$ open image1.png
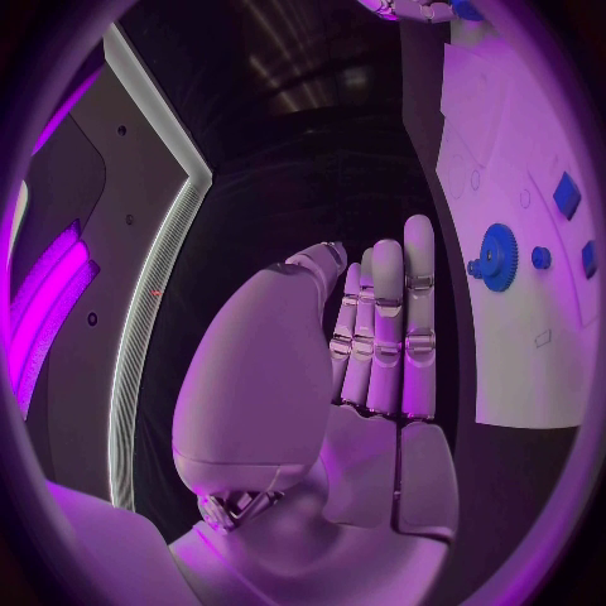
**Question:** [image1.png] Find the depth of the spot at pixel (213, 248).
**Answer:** I'd say 105.2 cm.

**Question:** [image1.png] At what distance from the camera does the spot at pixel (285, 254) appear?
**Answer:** About 84.5 cm from the camera.

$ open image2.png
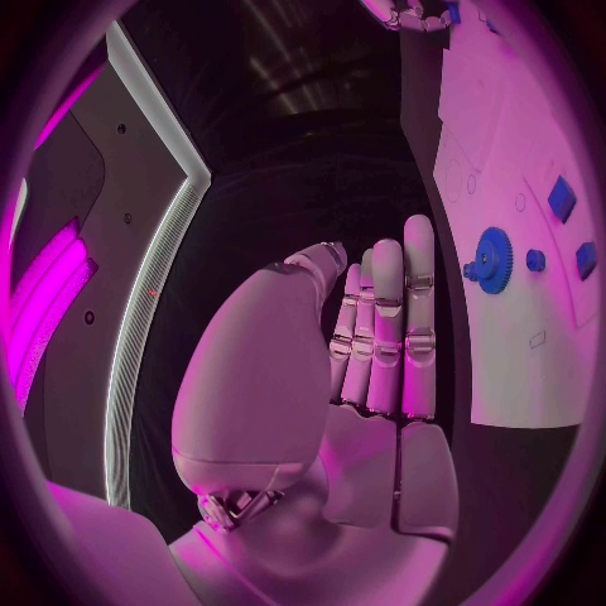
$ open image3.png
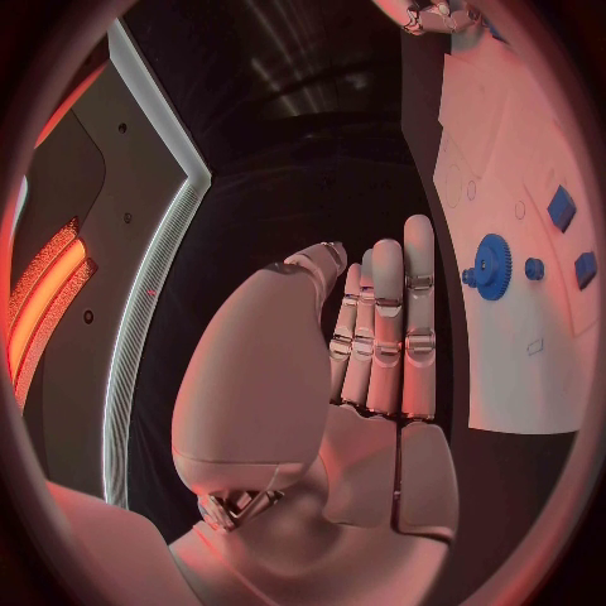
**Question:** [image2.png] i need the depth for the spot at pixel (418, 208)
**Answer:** 70.8 cm from the camera.

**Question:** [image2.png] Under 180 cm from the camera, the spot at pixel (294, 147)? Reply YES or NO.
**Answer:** YES

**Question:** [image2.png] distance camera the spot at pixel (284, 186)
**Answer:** It's 100.6 cm away.

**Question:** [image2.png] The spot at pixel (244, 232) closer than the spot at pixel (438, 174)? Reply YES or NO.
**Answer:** NO

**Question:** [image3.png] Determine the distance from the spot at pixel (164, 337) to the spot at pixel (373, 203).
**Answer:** Around 148.5 cm, point to point.

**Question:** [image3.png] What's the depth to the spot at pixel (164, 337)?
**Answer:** Around 96.6 cm.

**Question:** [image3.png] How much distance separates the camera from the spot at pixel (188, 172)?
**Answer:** The spot at pixel (188, 172) sits about 120.2 cm away.

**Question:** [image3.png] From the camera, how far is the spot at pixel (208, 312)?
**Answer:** 90.2 cm, roughly.

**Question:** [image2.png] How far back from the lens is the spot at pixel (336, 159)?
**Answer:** Close to 95.2 cm.

